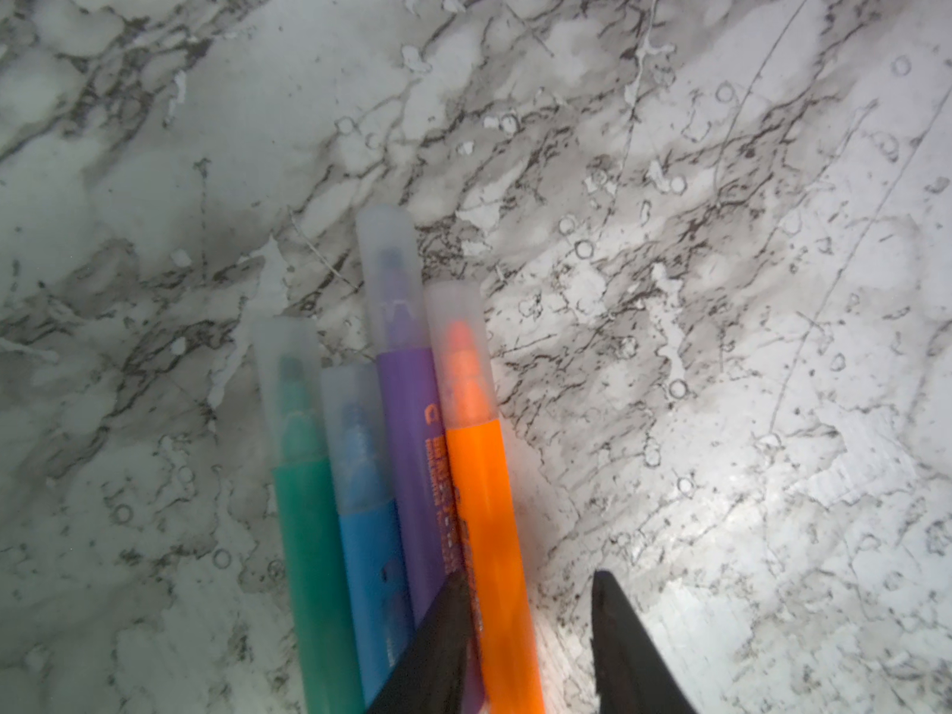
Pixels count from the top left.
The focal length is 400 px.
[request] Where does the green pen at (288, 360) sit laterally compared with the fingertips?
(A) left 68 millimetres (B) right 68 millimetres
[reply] A
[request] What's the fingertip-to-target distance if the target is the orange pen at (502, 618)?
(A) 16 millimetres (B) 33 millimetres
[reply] A
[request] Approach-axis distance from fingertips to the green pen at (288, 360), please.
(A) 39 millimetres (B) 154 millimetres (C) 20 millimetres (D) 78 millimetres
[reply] A
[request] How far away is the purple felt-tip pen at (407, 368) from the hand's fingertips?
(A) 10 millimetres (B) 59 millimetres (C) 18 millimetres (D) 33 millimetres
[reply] B
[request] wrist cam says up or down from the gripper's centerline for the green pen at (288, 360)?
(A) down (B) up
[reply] B
